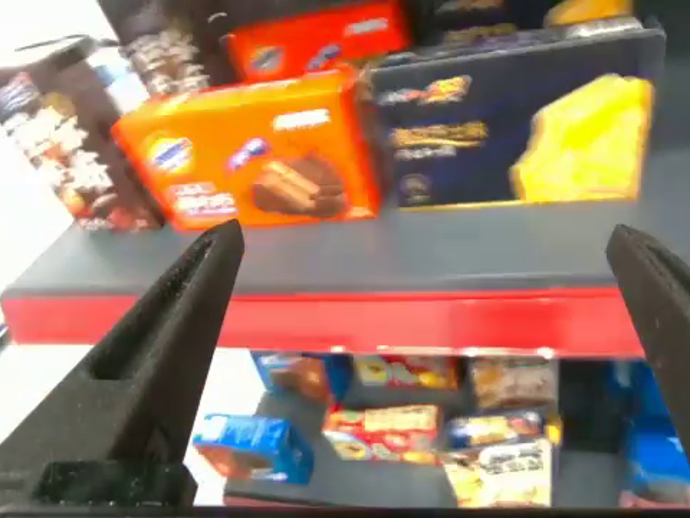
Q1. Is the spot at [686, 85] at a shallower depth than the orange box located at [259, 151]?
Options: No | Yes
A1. No

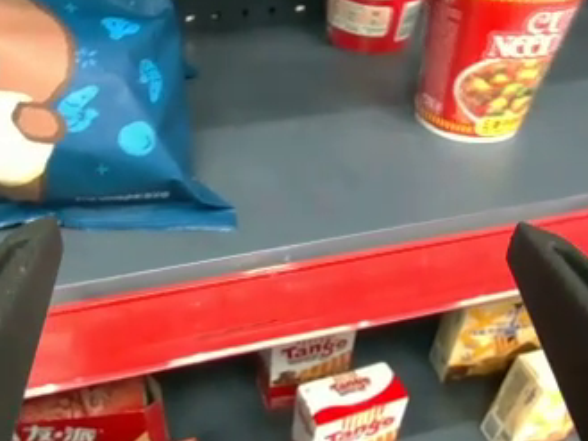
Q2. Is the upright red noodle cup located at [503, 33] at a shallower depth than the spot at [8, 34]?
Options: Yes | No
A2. No

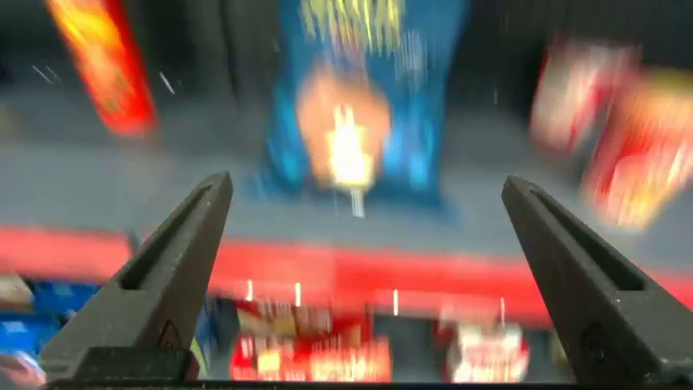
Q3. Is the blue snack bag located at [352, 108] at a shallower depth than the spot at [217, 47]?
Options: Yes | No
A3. Yes

